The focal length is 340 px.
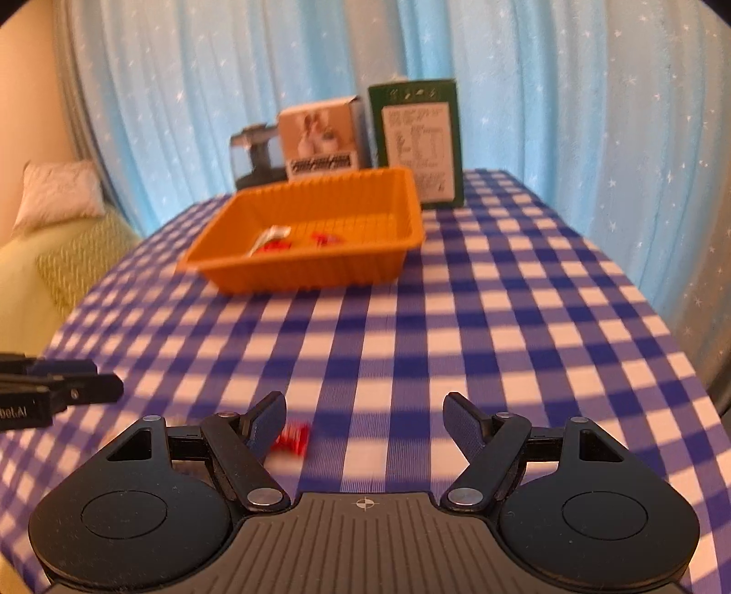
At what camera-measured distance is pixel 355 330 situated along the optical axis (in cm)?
31.5

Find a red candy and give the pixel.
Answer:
[289,437]

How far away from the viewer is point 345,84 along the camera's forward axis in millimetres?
757

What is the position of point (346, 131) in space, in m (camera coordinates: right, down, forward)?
(-0.030, -0.308, 0.513)

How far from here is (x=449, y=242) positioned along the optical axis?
0.417 m

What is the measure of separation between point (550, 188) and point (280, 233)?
67.1cm

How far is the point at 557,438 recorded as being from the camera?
7.7 cm

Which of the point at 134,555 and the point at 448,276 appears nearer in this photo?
the point at 134,555

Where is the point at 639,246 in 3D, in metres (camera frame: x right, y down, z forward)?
(0.698, -0.176, 0.649)

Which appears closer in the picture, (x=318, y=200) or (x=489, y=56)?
(x=318, y=200)

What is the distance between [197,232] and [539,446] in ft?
2.196

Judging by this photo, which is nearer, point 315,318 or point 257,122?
point 315,318

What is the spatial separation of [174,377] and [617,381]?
396mm

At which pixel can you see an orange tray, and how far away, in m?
(292, 281), 0.368 m

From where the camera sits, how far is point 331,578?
38 millimetres

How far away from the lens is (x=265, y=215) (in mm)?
500

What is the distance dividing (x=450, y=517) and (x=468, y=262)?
35.4 centimetres

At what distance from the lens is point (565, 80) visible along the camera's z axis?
20.62 inches

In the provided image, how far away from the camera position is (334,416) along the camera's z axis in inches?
9.51
